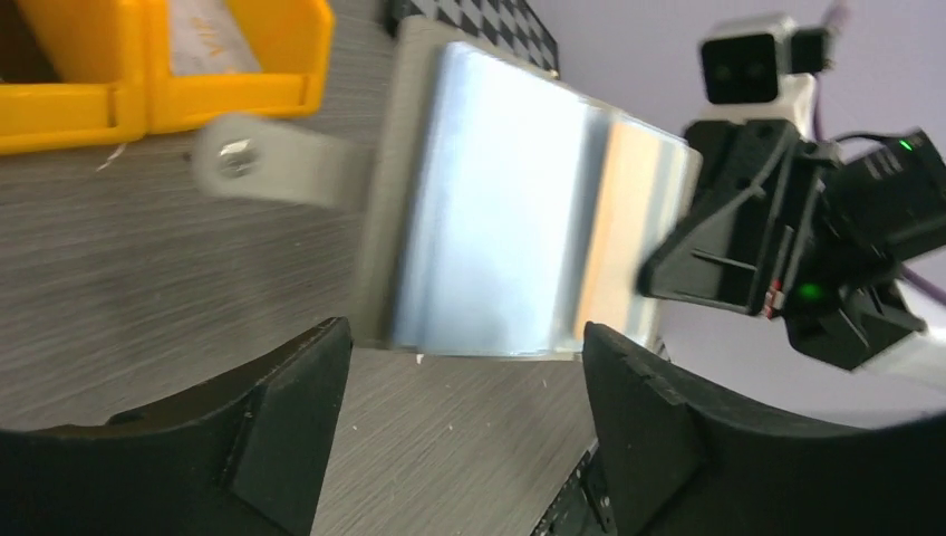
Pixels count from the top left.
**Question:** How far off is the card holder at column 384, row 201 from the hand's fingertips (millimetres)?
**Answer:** 45mm

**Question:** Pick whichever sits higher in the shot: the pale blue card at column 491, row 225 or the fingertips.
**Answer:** The pale blue card at column 491, row 225

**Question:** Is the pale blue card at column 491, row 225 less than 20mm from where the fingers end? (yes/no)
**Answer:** No

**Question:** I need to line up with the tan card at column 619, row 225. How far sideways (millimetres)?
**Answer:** Right: 63mm

